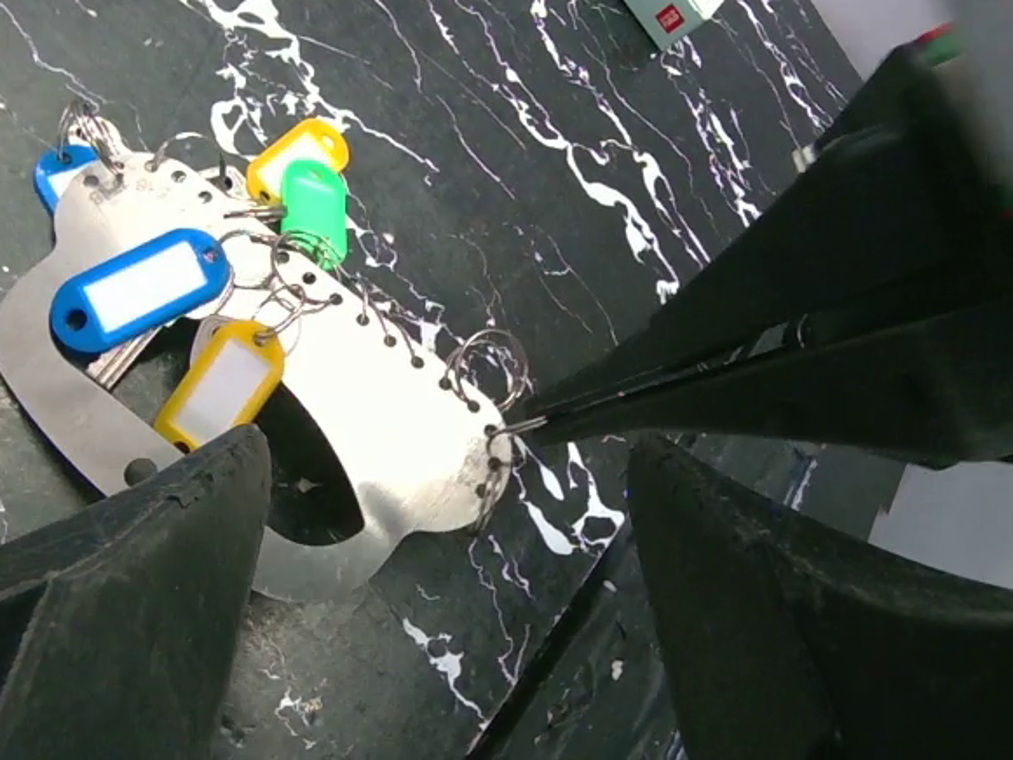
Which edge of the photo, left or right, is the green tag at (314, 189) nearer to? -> left
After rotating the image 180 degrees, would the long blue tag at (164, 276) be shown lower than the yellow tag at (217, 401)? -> yes
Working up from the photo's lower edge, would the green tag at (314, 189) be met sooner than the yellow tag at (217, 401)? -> no
